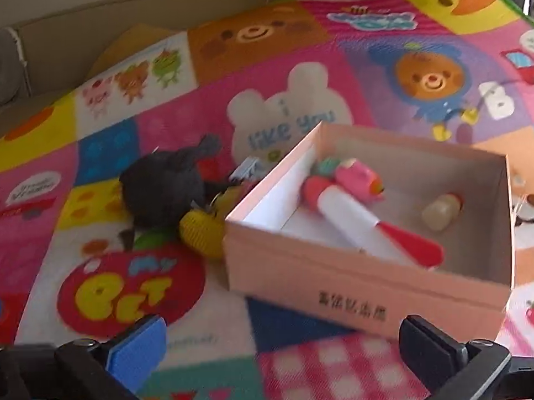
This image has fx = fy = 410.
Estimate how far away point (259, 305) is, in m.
0.306
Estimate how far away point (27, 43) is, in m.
1.179
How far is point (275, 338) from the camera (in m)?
0.280
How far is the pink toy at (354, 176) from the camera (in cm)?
38.7
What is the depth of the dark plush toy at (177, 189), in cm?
38.5
